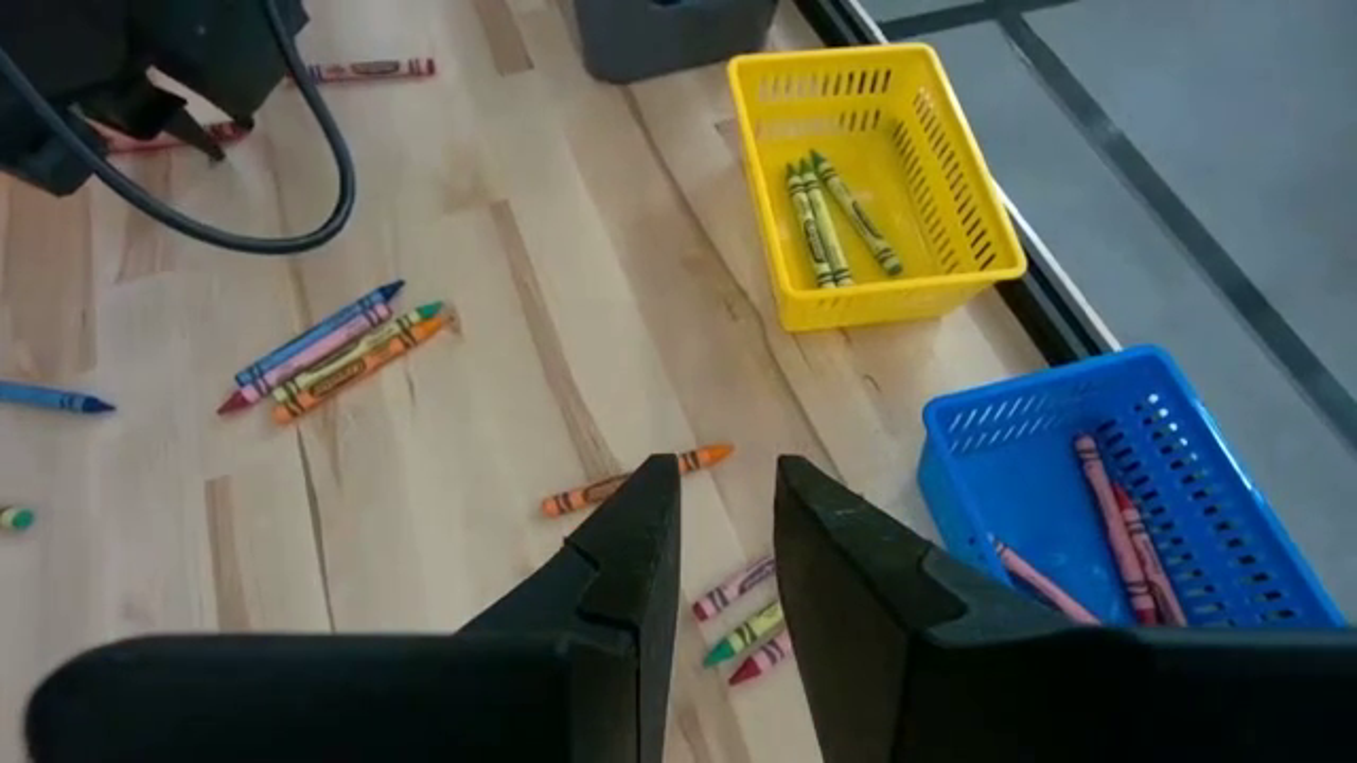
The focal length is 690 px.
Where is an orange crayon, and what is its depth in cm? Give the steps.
Pixel: (304, 401)
Edges: (273, 417), (446, 318)
Apparent size = √((446 − 273)² + (417 − 318)²) = 199 px
True size ≈ 9.3 cm
Depth = focal length × true size ÷ apparent size = 690 × 9.3 ÷ 199 = 32.2 cm
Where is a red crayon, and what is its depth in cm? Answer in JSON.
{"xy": [1118, 539], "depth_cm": 30.0}
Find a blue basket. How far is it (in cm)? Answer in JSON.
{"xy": [1001, 475], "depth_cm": 31.9}
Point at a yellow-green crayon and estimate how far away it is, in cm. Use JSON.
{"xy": [855, 213], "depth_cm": 37.6}
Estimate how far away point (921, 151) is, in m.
0.375
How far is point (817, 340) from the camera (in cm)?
35.2
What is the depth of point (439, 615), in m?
0.291
